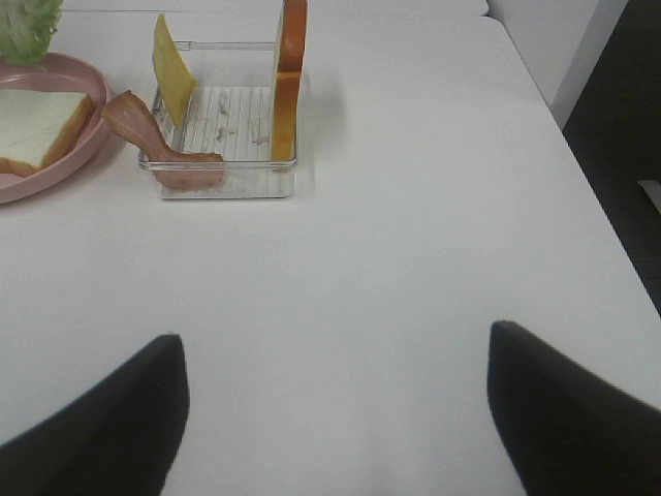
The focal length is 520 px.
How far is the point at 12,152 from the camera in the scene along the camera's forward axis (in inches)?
18.05

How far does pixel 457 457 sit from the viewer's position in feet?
1.078

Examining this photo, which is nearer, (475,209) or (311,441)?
(311,441)

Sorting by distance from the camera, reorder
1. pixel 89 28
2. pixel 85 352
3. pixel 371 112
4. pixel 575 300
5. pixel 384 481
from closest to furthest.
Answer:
1. pixel 384 481
2. pixel 85 352
3. pixel 575 300
4. pixel 371 112
5. pixel 89 28

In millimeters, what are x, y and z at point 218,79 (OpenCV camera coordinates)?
(-123, -165, 571)

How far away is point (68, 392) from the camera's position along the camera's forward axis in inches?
13.72

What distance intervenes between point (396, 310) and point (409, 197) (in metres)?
0.122

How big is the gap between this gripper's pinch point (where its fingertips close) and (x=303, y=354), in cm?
25.8

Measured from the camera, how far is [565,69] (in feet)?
1.735

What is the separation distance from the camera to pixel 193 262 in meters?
0.420

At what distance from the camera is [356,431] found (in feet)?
1.106

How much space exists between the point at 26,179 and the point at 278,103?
8.59 inches

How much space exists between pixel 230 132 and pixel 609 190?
135.6 cm

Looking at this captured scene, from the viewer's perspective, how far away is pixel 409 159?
509 mm

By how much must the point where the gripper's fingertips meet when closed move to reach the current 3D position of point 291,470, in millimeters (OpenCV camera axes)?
(-24, 118, 201)

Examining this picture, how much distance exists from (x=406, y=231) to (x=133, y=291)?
0.748 feet

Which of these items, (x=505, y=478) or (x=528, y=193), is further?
(x=528, y=193)

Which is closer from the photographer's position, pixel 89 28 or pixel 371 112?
pixel 371 112

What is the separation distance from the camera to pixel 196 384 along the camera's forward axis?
0.355 metres

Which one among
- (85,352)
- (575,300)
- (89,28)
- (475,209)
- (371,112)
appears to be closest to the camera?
(85,352)

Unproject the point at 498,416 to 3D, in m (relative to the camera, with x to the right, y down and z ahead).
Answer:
(0.037, 0.041, 0.115)

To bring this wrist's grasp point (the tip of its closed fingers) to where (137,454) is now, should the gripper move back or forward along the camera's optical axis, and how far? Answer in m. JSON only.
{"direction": "back", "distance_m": 0.028}

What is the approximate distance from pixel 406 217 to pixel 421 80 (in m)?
0.213

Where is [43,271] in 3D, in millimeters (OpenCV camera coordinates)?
(-226, 33, 411)

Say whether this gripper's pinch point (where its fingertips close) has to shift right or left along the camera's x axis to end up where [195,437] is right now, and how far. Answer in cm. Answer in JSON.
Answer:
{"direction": "left", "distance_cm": 8.6}

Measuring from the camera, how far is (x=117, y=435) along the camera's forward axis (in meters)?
0.084

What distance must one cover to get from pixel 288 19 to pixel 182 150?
175 millimetres
